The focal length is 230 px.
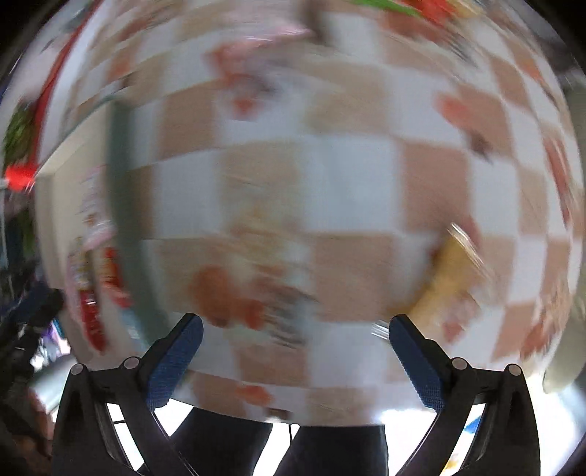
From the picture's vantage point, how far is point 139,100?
0.14m

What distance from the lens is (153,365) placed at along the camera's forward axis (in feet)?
0.20

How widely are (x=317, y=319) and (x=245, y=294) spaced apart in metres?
0.06

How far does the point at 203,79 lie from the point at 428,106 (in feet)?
0.59

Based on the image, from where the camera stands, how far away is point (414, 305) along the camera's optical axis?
150 millimetres

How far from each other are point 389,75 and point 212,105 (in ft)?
0.45

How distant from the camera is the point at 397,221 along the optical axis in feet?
0.47

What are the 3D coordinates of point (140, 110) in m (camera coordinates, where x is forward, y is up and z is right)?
(0.145, 0.132, -0.147)

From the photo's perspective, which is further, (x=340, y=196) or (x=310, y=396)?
(x=310, y=396)

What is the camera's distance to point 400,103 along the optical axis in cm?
12.5

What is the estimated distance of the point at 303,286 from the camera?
157 millimetres

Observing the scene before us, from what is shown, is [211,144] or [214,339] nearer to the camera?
[211,144]

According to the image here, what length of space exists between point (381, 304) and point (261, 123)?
0.15 metres

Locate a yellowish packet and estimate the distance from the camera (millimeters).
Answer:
(444,278), 144 millimeters

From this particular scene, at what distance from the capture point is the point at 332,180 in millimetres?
142

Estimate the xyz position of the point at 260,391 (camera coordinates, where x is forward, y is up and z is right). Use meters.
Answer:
(0.180, -0.132, -0.033)

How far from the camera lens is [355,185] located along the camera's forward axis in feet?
0.46

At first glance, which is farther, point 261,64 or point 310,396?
point 310,396
